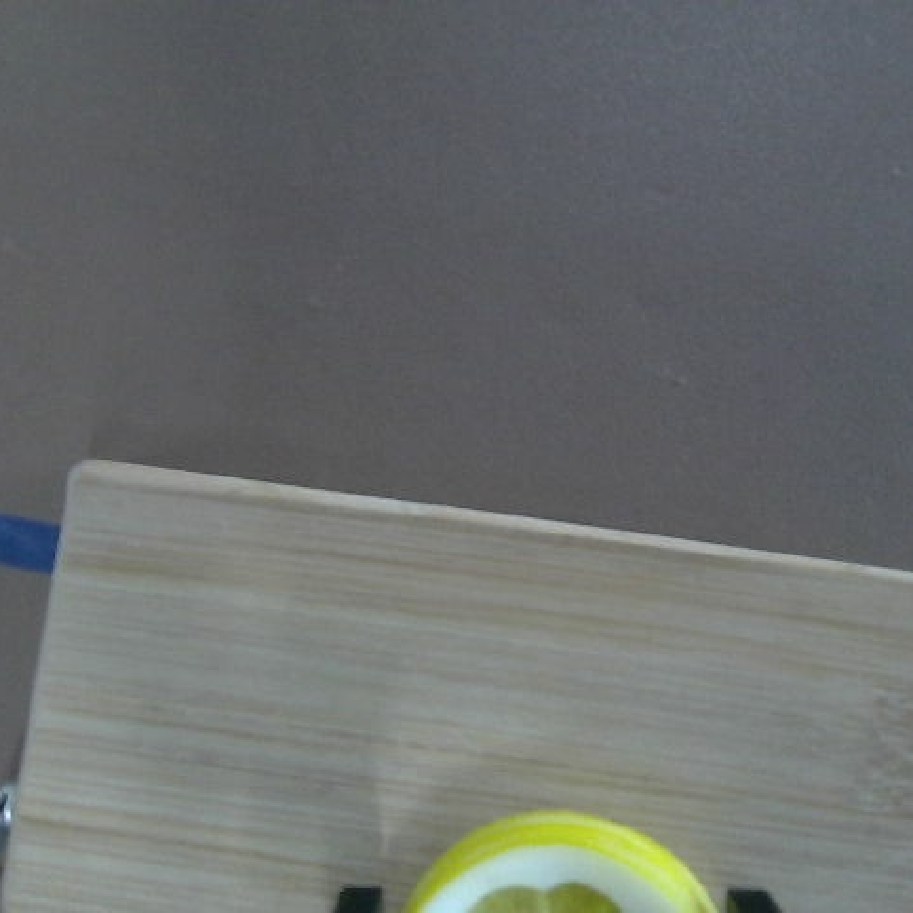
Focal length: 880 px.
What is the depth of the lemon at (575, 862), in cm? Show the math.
True span ≈ 4.3 cm
Edge pixels: (434, 862), (683, 862)
Span in pixels = 683 - 434 = 249 px
Distance = focal length * true span / span in pixels = 880 * 4.3 / 249 = 15.2 cm
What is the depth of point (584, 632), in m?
0.159
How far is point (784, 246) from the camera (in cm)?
18.0
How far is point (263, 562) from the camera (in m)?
0.162
